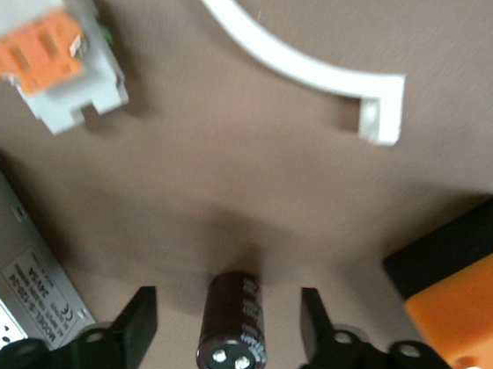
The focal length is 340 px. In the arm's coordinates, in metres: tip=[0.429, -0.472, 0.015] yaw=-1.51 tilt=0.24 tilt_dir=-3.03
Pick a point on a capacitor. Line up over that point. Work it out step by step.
Capacitor: at (232, 328)
Where the gripper would land: (227, 314)
Gap right in the picture ≈ 0.004 m
Gap up in the picture ≈ 0.010 m, after correcting for the viewing angle (in raw pixels, the point is below the landing spot)
Picture right, in the arm's axes = (cos(yaw), sin(yaw)) = (cos(-1.51), sin(-1.51)) = (0.061, -0.998)
Picture up, in the arm's axes = (-sin(yaw), cos(yaw)) = (0.998, 0.061)
Move = gap right · picture right + gap up · picture up = 0.004 · (0.061, -0.998) + 0.010 · (0.998, 0.061) = (0.010, -0.003) m
Goal = tip + move = (0.429, -0.472) + (0.010, -0.003) = (0.439, -0.475) m
Length of the move = √(0.010² + (-0.003)²) = 0.010 m
Lined up already (within 0.02 m)? 0.010 < 0.02, so yes
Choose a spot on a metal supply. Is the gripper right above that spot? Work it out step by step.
Metal supply: at (9, 296)
Where the gripper would land: (227, 314)
Gap right in the picture ≈ -0.090 m
Gap up in the picture ≈ 0.024 m
Picture right, in the arm's axes = (cos(yaw), sin(yaw)) = (cos(-1.51), sin(-1.51)) = (0.061, -0.998)
Picture up, in the arm's axes = (-sin(yaw), cos(yaw)) = (0.998, 0.061)
Move = gap right · picture right + gap up · picture up = -0.090 · (0.061, -0.998) + 0.024 · (0.998, 0.061) = (0.018, 0.091) m
Goal = tip + move = (0.429, -0.472) + (0.018, 0.091) = (0.447, -0.381) m
Length of the move = √(0.018² + 0.091²) = 0.093 m
Lined up (within 0.02 m)? 0.093 ≥ 0.02, so no
